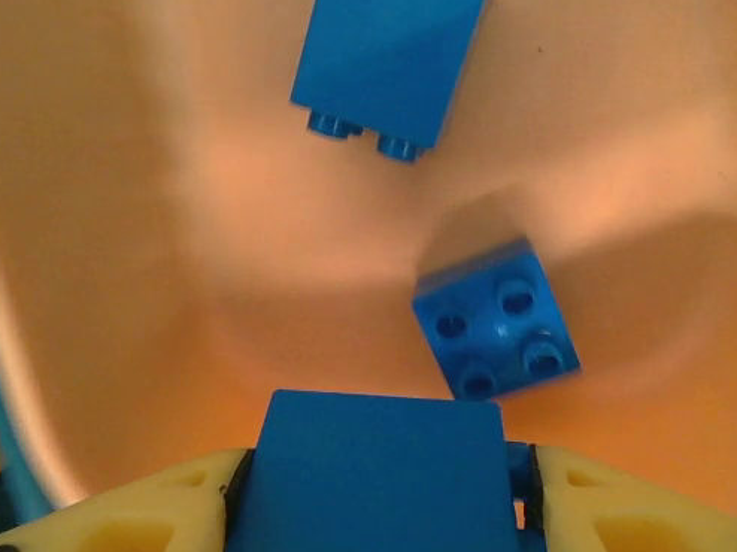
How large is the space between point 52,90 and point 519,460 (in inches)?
4.57

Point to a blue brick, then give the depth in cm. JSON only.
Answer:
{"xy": [376, 494], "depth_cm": 8.1}

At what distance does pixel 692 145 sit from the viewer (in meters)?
0.14

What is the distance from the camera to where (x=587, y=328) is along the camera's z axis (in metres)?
0.15

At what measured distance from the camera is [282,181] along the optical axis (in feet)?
0.51

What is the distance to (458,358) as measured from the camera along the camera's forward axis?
139 mm

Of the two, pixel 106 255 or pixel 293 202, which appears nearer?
pixel 106 255

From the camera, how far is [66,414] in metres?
0.12

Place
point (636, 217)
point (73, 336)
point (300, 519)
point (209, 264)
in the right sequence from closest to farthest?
point (300, 519) < point (73, 336) < point (636, 217) < point (209, 264)

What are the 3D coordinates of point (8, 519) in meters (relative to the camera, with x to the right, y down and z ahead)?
(-0.113, 0.077, 0.187)

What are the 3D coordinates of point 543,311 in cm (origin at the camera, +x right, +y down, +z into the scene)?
(4.0, 0.8, 13.3)

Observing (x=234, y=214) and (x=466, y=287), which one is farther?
(x=234, y=214)

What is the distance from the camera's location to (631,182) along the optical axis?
14.2 cm

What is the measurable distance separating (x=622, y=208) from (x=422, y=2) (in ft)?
0.24

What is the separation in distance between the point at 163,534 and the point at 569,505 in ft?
0.16

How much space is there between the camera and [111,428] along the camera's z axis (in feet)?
0.41

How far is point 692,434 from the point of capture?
131 millimetres

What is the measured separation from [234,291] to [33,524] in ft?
0.33
